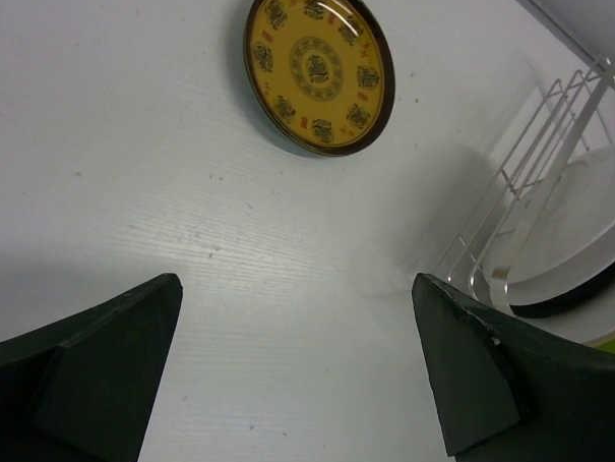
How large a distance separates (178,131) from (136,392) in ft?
0.681

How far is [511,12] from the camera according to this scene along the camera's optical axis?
1.655ft

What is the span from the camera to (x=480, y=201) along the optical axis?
445 mm

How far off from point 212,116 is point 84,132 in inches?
3.38

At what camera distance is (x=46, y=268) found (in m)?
0.235

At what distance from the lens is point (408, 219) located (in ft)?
1.285

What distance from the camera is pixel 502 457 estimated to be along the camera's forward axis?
0.081 m

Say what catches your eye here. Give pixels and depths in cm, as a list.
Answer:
- yellow patterned plate [319,69]: 33.5 cm

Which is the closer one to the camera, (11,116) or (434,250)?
(11,116)

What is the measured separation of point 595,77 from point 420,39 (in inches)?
13.94

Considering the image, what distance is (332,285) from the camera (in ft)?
1.120

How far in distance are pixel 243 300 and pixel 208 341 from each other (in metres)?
0.038

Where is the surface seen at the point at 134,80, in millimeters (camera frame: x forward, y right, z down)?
(266, -116, -100)

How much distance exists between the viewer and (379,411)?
36.2cm

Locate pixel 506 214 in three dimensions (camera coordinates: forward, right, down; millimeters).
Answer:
(441, 223, -19)

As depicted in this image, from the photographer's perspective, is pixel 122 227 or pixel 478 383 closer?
pixel 478 383

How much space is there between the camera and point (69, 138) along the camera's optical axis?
0.245m

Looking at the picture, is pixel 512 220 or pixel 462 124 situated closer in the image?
pixel 512 220
